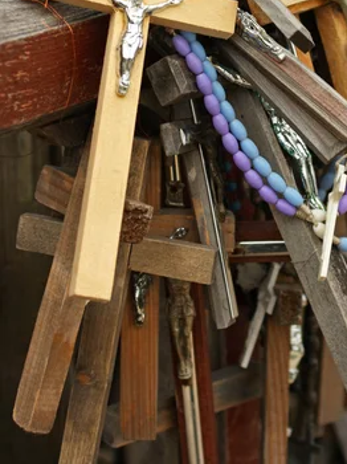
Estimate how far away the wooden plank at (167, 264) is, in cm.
57.6
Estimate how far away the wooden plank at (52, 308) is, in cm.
54.8
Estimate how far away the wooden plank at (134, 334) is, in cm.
60.2
